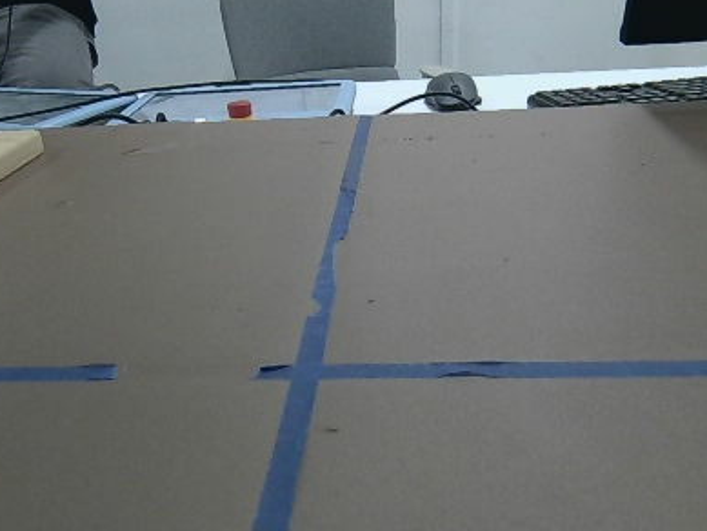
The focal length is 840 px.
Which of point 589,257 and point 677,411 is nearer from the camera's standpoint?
point 677,411

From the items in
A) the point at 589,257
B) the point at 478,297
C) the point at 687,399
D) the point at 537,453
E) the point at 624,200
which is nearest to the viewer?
the point at 537,453

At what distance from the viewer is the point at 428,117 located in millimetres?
655

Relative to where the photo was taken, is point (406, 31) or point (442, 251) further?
point (406, 31)

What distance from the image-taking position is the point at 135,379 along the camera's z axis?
0.996 feet

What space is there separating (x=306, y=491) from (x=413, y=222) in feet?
0.741

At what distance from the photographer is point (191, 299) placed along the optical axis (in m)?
0.368

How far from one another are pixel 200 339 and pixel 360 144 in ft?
0.964

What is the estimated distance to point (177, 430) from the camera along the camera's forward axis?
27.2 cm

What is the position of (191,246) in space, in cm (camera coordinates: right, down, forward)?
(-8.3, -1.0, 42.7)

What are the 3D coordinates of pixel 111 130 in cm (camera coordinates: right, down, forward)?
(-19.3, -10.8, 66.7)

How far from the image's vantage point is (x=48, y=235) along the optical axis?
450mm

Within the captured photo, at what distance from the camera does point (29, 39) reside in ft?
4.887

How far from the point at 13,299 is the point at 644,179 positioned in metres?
0.348

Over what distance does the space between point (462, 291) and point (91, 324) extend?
158mm

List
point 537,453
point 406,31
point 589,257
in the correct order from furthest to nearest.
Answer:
point 406,31, point 589,257, point 537,453

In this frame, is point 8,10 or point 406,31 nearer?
point 8,10

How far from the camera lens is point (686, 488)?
0.236 meters

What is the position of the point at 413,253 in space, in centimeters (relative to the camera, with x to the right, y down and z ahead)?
(2.9, -0.6, 40.3)

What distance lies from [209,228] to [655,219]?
0.757ft

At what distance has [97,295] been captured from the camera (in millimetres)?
374

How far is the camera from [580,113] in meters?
0.640

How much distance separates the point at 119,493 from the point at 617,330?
19.3 cm
